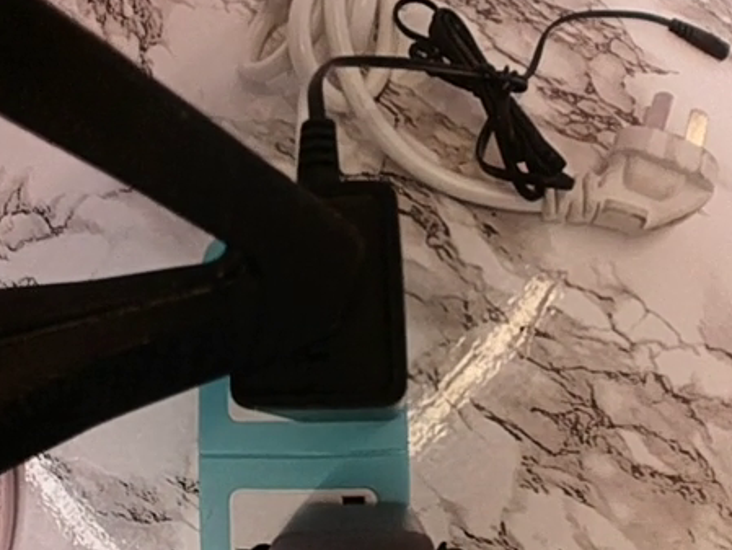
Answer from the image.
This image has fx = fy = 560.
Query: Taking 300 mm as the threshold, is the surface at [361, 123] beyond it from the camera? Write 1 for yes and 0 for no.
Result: 0
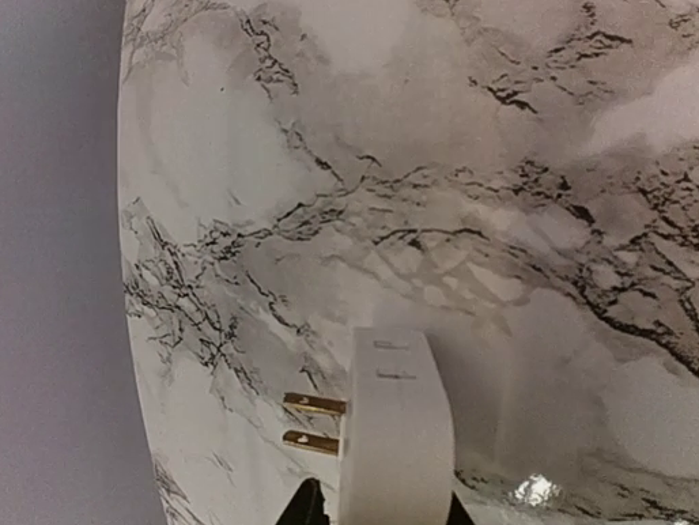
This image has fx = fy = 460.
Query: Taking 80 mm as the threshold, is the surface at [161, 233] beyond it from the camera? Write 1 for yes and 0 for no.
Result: 1
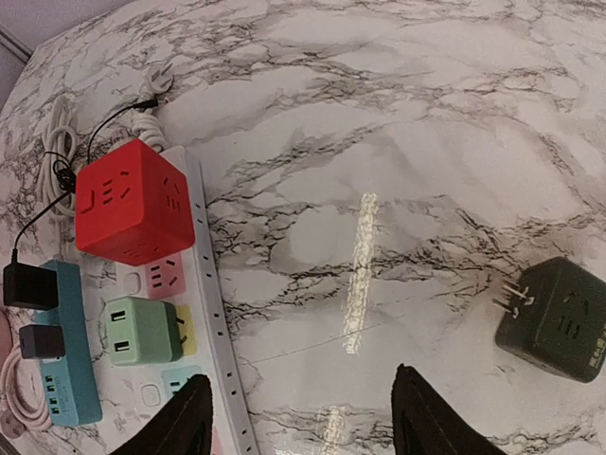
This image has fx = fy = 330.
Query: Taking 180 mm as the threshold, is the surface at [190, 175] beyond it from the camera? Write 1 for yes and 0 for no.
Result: 1
